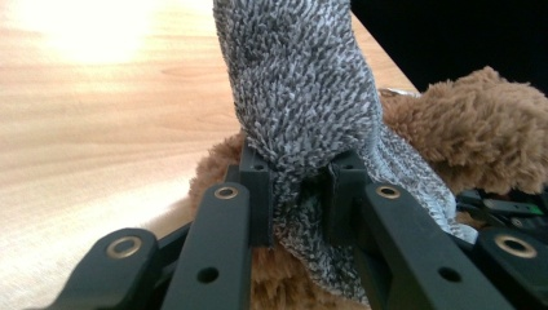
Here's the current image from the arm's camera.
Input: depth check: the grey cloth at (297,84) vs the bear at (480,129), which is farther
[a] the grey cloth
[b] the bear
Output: [b] the bear
